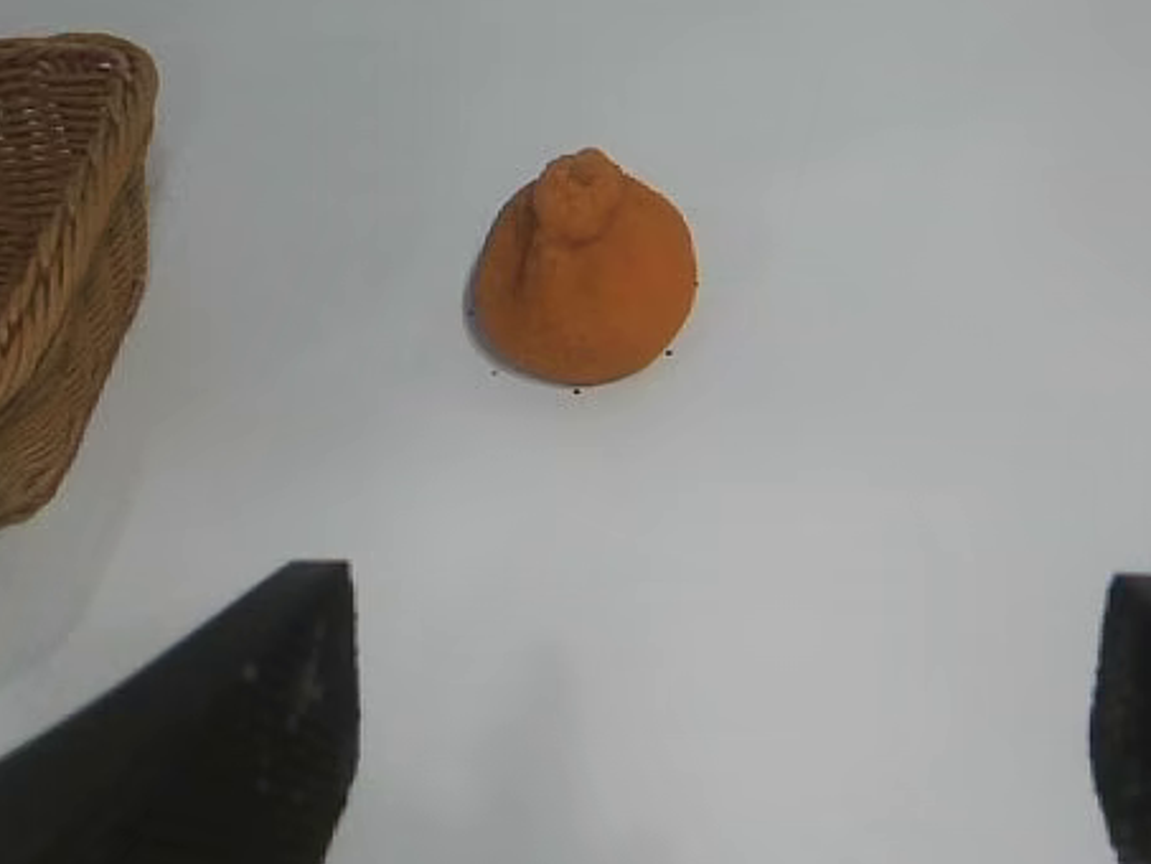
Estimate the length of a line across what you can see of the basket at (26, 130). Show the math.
Actual size ≈ 17.3 cm
Opposite edges: (31, 41), (31, 512)
Size in the image = 512 − 41 = 471 px
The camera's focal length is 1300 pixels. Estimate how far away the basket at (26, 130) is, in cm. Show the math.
Depth = focal length × actual size / size in the image = 1300 × 17.3 / 471 = 47.7 cm
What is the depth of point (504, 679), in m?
0.392
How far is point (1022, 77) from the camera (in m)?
0.596
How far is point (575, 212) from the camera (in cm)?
45.0
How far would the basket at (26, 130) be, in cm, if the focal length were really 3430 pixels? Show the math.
Depth = focal length × actual size / size in the image = 3430 × 17.3 / 471 = 126.0 cm
